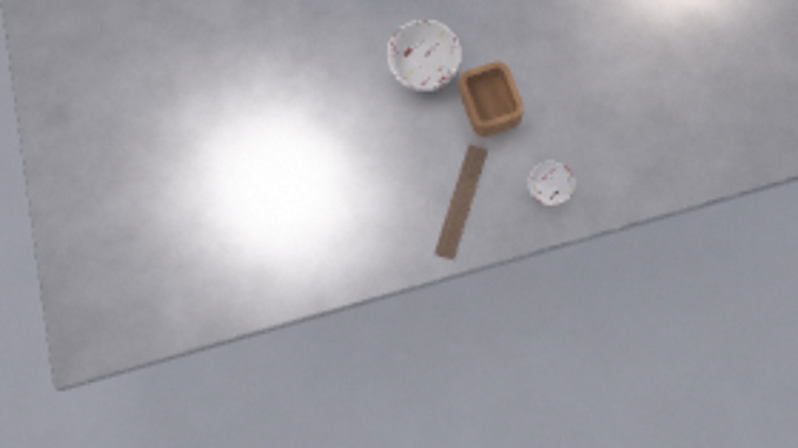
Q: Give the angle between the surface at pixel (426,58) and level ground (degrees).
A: 2
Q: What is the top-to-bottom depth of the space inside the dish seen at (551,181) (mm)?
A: 12
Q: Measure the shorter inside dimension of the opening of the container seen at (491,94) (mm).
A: 54
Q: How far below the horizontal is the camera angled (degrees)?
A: 76
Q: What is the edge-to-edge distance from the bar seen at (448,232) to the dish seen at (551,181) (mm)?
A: 64
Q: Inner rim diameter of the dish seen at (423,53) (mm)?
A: 95
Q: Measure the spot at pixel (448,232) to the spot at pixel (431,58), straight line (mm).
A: 251
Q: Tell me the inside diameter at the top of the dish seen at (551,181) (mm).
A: 57
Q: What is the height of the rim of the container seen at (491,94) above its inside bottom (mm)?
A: 30
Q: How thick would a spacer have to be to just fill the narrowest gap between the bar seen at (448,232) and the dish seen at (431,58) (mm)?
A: 86
